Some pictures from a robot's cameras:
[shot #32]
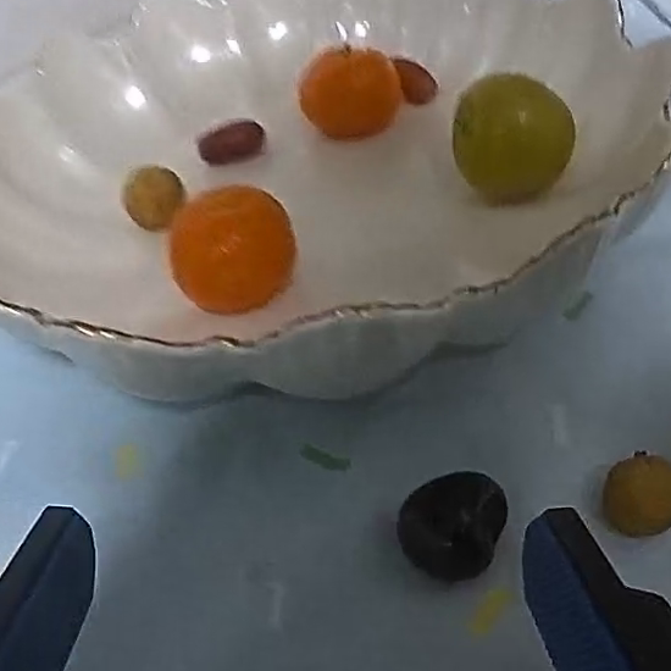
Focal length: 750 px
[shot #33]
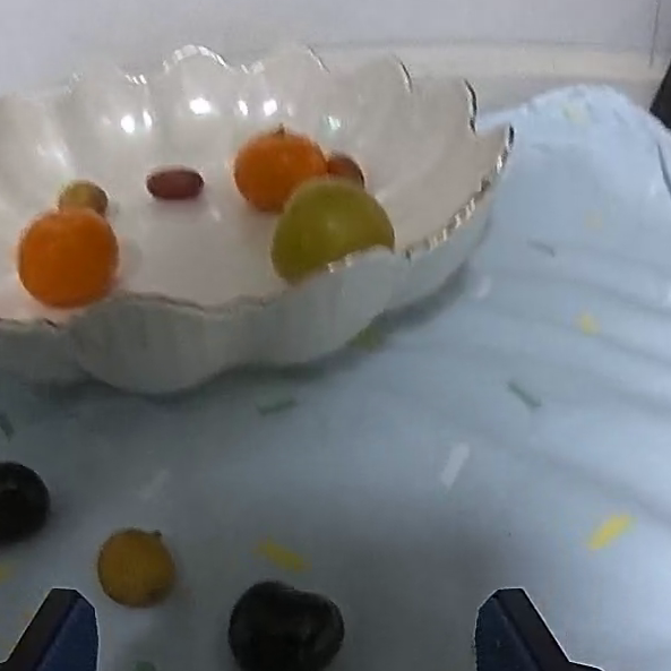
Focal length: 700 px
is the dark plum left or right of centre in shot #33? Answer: Left
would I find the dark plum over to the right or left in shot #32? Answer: Right
